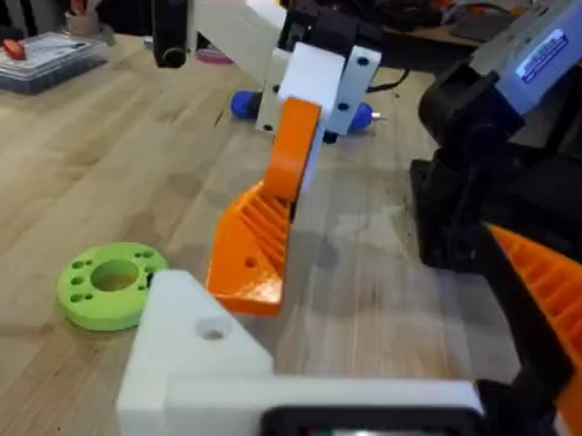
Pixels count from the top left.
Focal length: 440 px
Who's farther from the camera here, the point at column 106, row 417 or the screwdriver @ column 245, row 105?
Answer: the screwdriver @ column 245, row 105
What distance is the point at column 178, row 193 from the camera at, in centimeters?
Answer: roughly 49.3 centimeters
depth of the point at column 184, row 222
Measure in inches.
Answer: roughly 17.9 inches
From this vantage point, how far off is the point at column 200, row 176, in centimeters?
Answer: roughly 52.8 centimeters
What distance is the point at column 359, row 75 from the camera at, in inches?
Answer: roughly 11.3 inches
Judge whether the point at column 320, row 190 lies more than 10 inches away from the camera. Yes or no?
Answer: yes
